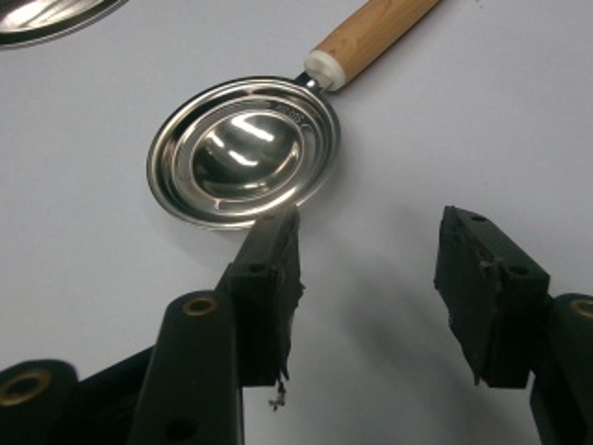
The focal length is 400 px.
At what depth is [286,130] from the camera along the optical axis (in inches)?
6.22

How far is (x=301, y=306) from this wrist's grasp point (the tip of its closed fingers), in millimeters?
36

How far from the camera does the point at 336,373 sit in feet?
0.41

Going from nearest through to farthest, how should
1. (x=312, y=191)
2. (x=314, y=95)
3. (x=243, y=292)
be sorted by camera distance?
(x=243, y=292)
(x=312, y=191)
(x=314, y=95)

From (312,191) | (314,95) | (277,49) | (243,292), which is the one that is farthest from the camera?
(277,49)

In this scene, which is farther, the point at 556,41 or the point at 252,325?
the point at 556,41

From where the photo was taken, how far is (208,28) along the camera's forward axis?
211 mm

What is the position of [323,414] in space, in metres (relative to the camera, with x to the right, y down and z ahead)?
(0.008, 0.057, 0.119)

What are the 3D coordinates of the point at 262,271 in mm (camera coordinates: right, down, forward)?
(-6, 9, 75)

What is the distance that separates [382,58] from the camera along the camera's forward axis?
0.18 meters

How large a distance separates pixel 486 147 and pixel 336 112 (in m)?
0.06

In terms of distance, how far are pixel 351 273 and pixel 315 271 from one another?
0.040 feet

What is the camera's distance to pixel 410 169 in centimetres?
15.2

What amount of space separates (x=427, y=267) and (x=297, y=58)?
117 mm

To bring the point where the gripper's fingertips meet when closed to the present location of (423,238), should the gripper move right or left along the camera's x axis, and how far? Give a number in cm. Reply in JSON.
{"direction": "right", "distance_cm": 2.7}

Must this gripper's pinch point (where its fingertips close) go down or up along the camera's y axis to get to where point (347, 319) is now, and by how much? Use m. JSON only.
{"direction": "down", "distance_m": 0.025}

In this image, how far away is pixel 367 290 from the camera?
0.439 feet

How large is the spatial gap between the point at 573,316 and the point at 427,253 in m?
0.07

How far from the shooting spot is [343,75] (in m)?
0.16

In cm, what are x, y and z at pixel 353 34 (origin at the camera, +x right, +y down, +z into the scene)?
(2.3, -7.7, 16.3)

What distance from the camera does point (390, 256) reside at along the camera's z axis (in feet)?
0.45

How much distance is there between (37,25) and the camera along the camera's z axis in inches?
9.09

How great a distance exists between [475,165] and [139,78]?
16.0 cm

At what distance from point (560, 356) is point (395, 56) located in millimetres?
156

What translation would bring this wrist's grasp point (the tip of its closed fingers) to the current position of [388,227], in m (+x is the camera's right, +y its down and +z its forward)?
(0.015, -0.005, 0.032)

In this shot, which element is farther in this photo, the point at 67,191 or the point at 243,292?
the point at 67,191
